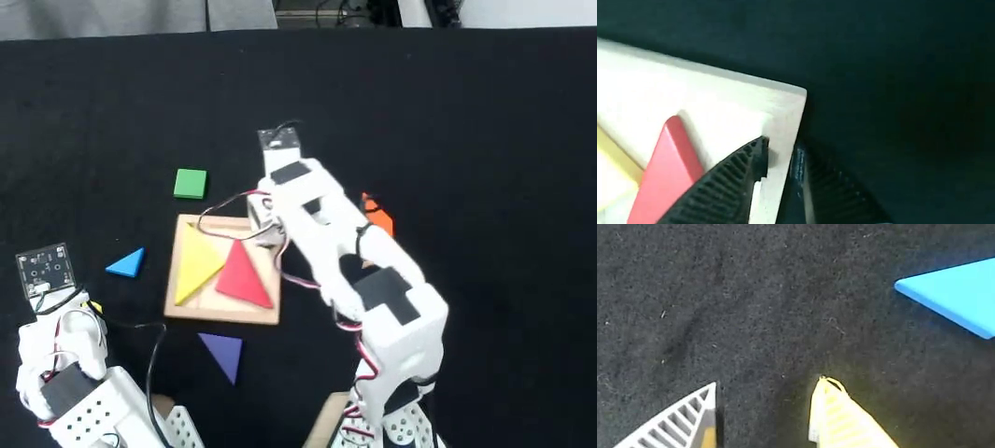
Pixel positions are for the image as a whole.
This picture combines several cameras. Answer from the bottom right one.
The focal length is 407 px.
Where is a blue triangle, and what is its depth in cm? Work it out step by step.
Position in the image: (977, 292)
Endpoints: (963, 264), (979, 336)
Size in the image = √((979 - 963)² + (336 - 264)²) = 74 px
Real size ≈ 2.3 cm
Depth = focal length · real size / size in the image = 407 · 2.3 / 74 = 12.6 cm
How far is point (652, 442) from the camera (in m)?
0.10
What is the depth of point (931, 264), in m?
0.14
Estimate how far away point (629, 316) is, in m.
0.16
